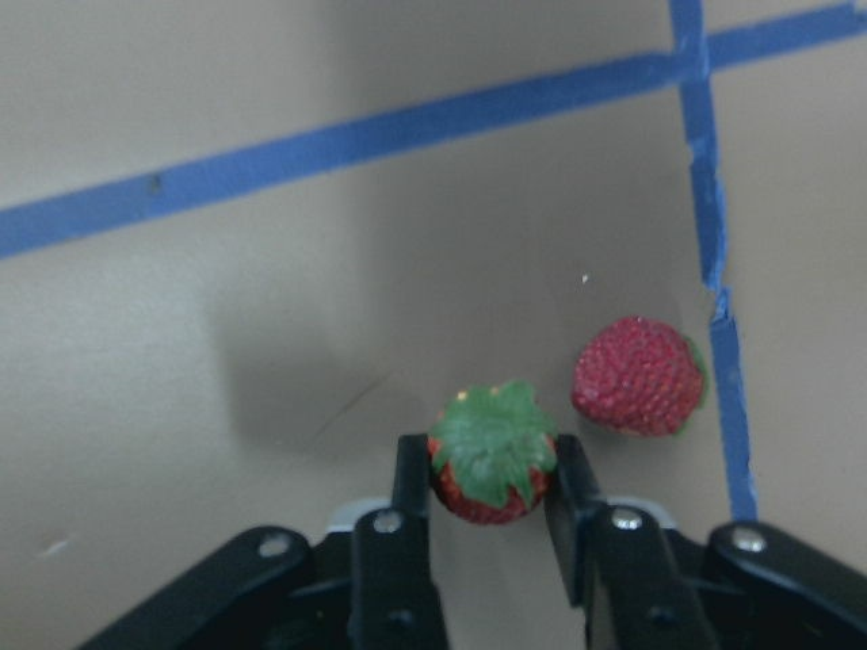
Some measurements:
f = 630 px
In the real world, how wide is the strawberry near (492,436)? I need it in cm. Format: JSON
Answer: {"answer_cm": 2.8}
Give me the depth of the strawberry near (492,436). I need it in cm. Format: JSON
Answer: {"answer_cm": 14.1}
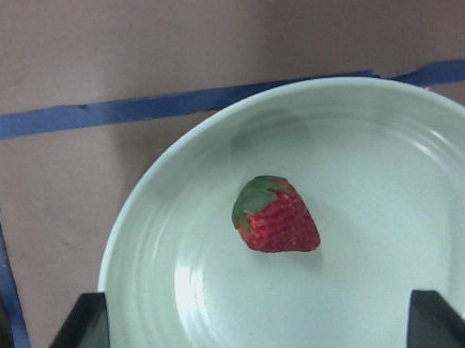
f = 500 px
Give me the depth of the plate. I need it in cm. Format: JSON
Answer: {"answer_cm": 23.9}
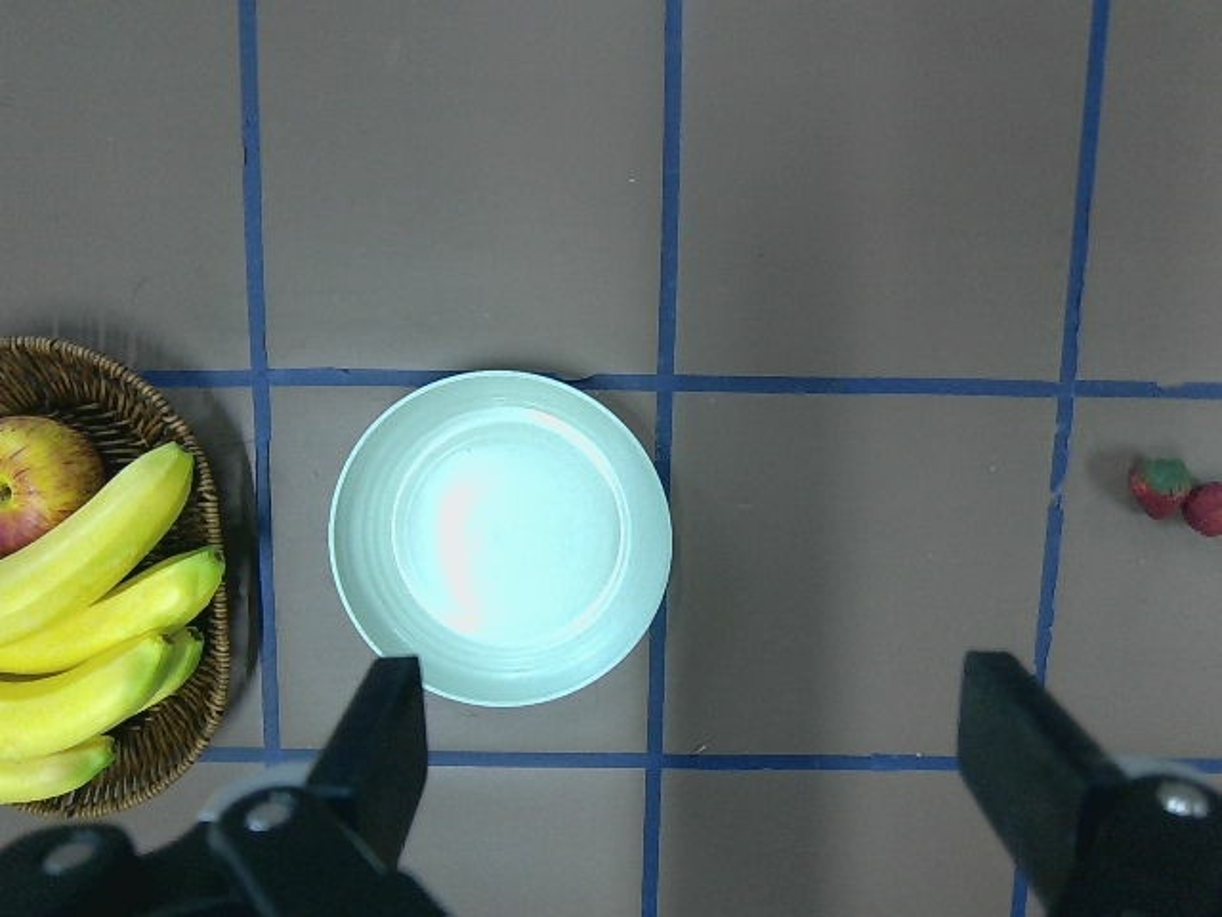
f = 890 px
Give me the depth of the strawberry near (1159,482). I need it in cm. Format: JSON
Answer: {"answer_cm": 51.2}
